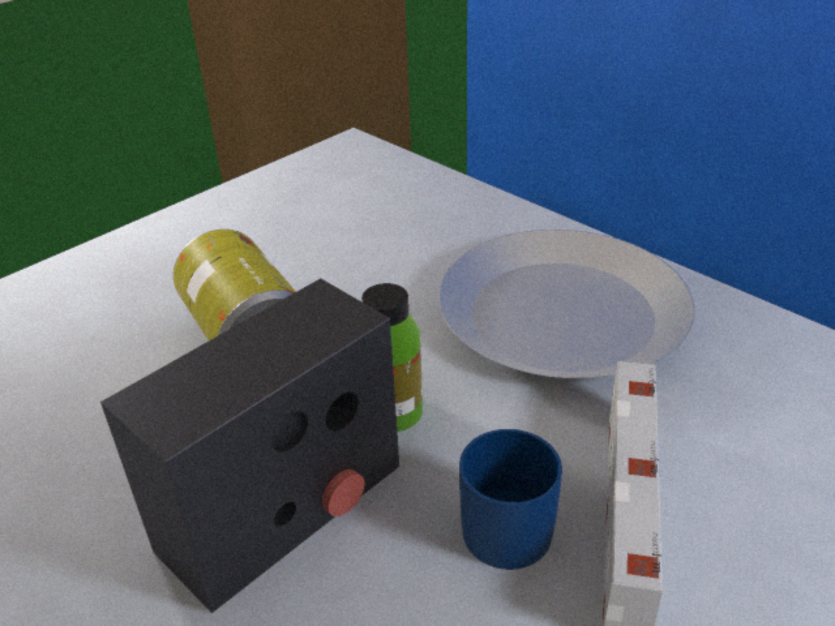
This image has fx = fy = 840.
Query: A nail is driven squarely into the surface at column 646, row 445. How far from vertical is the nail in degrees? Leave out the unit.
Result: 0
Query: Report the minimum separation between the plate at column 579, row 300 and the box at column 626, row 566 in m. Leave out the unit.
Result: 0.015
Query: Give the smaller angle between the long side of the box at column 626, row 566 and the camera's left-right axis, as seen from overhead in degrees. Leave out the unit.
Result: 78
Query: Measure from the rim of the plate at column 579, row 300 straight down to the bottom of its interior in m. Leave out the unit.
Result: 0.018
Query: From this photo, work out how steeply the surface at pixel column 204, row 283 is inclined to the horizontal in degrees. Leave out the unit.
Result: 43
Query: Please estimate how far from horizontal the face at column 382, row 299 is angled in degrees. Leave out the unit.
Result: 0
